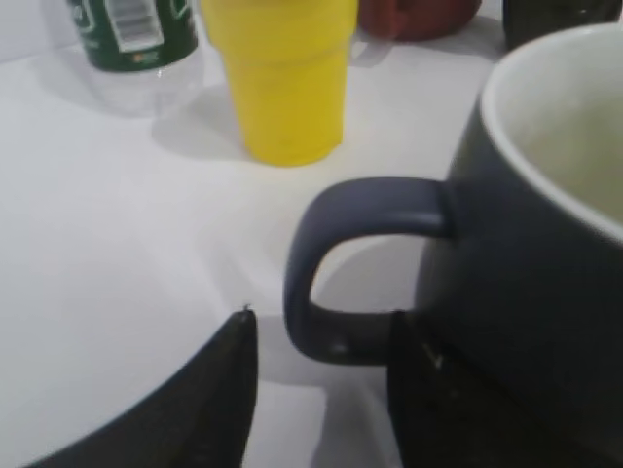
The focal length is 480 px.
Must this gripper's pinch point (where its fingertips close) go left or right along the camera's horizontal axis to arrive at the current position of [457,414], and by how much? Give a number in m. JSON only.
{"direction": "right", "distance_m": 0.020}

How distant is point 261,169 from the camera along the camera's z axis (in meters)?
0.216

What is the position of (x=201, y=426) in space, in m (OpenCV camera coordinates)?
(-0.016, 0.030, 0.070)

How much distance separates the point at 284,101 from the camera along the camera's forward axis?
0.192m

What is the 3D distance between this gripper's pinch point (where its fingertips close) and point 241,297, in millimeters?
51

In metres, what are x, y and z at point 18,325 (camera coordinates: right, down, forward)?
(-0.096, 0.035, 0.159)

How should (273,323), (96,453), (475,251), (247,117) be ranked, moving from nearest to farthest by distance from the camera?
(96,453) → (475,251) → (273,323) → (247,117)

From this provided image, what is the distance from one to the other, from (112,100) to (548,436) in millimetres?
245

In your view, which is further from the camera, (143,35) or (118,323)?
(143,35)

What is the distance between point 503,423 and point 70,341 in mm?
133

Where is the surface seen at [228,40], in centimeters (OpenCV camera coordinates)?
(-3.0, -6.4, 17.6)

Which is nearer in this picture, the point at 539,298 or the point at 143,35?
the point at 539,298

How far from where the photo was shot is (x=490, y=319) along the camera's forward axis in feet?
0.282

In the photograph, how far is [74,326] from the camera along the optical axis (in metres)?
0.157

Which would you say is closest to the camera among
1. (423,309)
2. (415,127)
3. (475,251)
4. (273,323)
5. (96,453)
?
(96,453)

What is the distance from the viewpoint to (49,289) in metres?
0.170

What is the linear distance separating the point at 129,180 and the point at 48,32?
0.180m

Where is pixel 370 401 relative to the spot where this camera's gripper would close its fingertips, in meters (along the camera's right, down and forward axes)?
(0.014, 0.016, 0.015)

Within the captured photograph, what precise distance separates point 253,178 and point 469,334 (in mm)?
137

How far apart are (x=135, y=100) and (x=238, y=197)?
0.293 feet

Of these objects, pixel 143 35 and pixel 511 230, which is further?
pixel 143 35

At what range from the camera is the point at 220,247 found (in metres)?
0.181

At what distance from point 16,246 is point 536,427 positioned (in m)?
0.188

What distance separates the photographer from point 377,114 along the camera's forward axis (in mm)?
244

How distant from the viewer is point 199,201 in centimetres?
20.1

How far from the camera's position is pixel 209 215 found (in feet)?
0.638

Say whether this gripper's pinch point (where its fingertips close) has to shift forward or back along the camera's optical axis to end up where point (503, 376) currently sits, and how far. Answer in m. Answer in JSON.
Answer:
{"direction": "back", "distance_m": 0.031}
